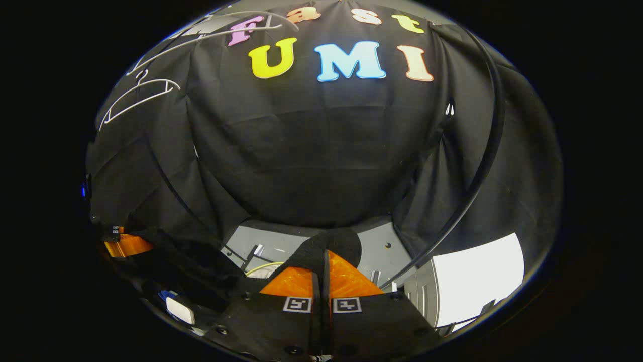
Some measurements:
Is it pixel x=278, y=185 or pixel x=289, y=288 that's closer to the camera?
pixel x=289, y=288
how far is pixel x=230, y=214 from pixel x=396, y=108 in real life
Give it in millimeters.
1288
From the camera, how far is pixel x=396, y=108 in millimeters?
658
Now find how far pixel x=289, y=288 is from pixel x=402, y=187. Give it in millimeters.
1097
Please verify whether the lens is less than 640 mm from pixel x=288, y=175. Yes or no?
no
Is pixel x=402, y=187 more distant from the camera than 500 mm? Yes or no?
yes
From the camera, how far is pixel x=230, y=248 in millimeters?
908
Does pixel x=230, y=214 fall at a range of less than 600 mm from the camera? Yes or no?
no
